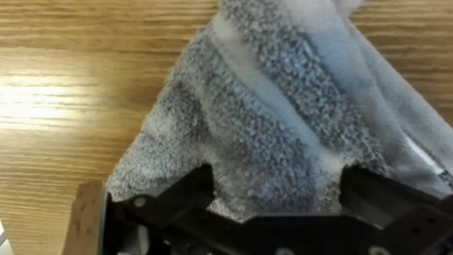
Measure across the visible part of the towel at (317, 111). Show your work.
Actual size ≈ 13.2 cm
Endpoints: (150, 111), (435, 111)
Size in the image = 435 - 150 = 285 px
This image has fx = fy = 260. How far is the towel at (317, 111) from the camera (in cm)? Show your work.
Distance from the camera = focal length * actual size / size in the image = 260 * 13.2 / 285 = 12.0 cm
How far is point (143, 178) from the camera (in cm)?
13.7
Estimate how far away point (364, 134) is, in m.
0.120
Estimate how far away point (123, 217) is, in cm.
9.4
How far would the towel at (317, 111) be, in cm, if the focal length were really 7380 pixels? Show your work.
Distance from the camera = focal length * actual size / size in the image = 7380 * 13.2 / 285 = 341.8 cm
